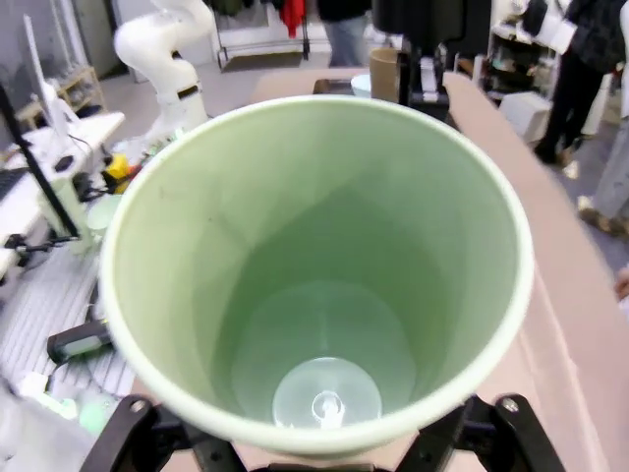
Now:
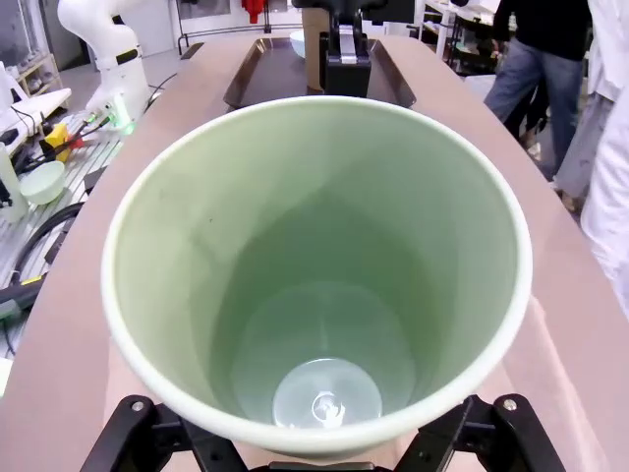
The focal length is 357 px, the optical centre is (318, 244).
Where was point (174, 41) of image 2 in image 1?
[213, 54]
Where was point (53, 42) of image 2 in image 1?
[91, 54]
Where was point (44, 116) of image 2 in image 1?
[99, 142]
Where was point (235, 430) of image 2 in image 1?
on the gripper
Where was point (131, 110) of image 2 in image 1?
hidden
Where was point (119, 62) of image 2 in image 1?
[180, 97]
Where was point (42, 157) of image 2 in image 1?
[105, 188]
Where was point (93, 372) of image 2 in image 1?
hidden
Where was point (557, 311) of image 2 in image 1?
[587, 363]
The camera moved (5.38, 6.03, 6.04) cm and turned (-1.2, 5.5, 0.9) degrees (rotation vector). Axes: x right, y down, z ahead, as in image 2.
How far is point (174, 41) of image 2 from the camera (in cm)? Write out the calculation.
Same point in image 1: (213, 54)
Lens distortion: too large to triangulate
Estimated depth ≈ 357.9 cm
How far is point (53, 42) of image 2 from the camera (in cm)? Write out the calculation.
Same point in image 1: (91, 54)
Lens distortion: too large to triangulate
Estimated depth ≈ 342.5 cm
